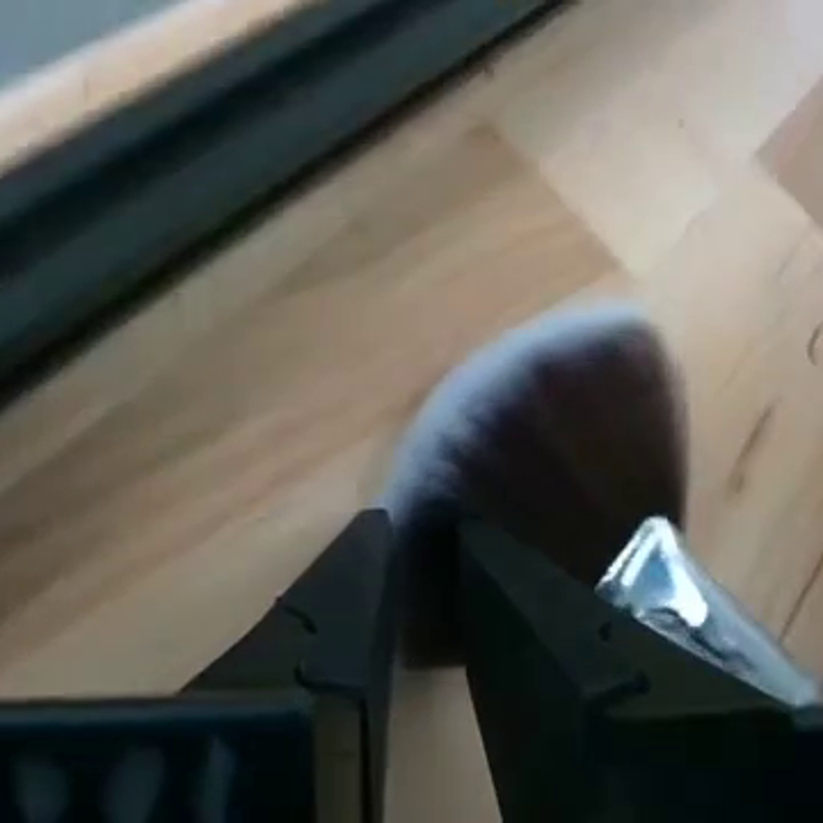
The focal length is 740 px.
Operator: Looking at a transparency of this image from the side where it reads correctly, is the black frame rail at [85, 254] to the left or right?
Robot: left
Operator: If a person has spotted the black frame rail at [85, 254], is looking leftward in the picture the right advice for finding the fluffy-headed brush at [563, 446]?
Robot: no
